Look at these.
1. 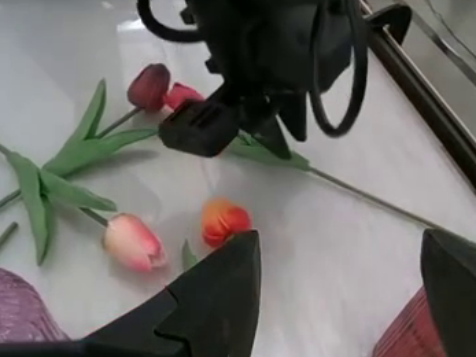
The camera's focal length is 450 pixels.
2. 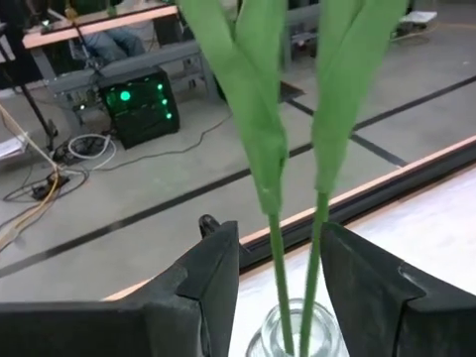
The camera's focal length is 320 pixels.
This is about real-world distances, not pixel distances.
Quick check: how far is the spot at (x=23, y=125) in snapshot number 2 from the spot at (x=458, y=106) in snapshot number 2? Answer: Close to 371.8 centimetres.
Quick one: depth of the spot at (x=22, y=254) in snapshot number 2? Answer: I'd estimate 171.6 centimetres.
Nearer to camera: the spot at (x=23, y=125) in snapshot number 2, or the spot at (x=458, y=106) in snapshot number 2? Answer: That would be the spot at (x=458, y=106) in snapshot number 2.
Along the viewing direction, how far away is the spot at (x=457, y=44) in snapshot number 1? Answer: Somewhere near 223.6 centimetres.
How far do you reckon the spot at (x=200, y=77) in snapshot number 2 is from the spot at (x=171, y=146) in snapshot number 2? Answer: 92.1 centimetres or so.
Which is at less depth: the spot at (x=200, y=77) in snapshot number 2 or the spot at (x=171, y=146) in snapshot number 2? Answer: The spot at (x=171, y=146) in snapshot number 2 is closest.
